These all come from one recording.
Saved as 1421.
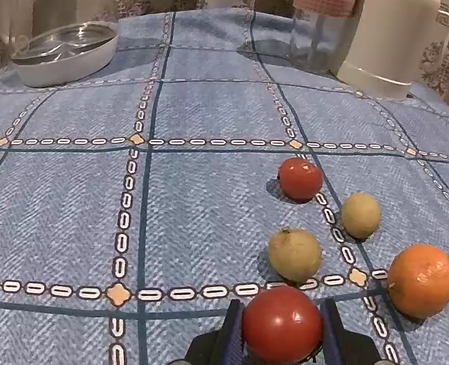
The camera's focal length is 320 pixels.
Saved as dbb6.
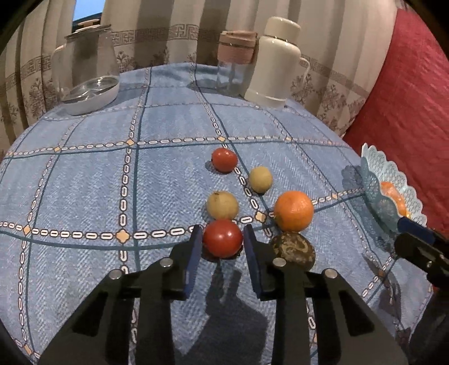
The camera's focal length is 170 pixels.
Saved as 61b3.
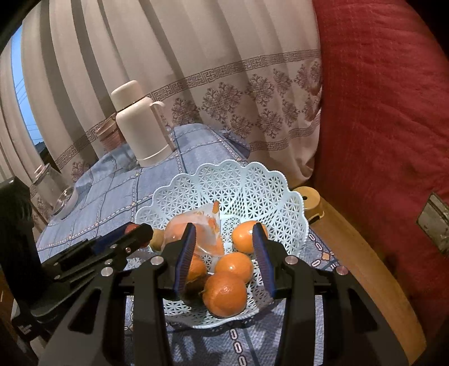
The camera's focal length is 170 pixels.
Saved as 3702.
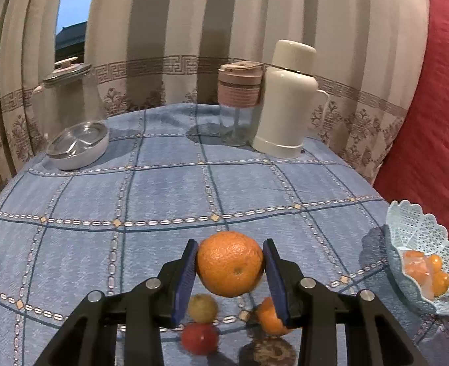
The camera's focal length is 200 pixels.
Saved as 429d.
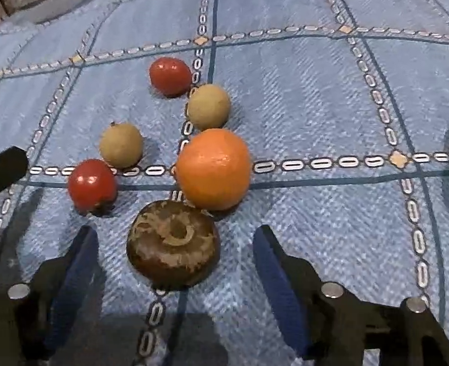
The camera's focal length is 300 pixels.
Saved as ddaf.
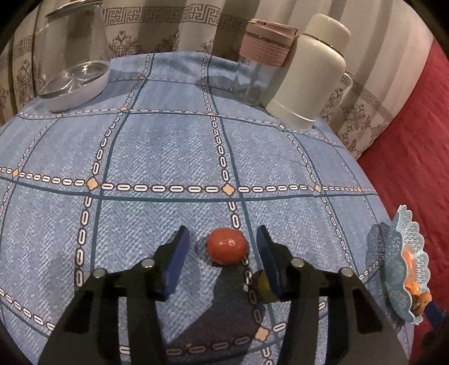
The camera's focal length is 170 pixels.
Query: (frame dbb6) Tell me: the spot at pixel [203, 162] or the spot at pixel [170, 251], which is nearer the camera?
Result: the spot at pixel [170, 251]
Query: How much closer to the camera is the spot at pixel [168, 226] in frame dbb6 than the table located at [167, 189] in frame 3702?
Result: 0.148 m
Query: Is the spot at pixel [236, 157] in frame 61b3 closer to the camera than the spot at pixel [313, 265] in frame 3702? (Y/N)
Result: N
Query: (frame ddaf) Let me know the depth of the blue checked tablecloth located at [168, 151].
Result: 0.167 m
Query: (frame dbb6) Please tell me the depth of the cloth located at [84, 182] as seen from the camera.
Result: 0.144 m
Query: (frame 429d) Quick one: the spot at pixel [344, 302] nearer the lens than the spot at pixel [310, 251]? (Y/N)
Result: Y
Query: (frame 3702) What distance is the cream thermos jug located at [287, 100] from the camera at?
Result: 0.351 m
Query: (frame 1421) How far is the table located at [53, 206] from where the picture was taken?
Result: 0.180 m
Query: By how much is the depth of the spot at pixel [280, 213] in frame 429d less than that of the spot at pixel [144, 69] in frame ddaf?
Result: 0.128 m
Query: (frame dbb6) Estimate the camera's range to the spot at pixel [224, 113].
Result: 0.294 m
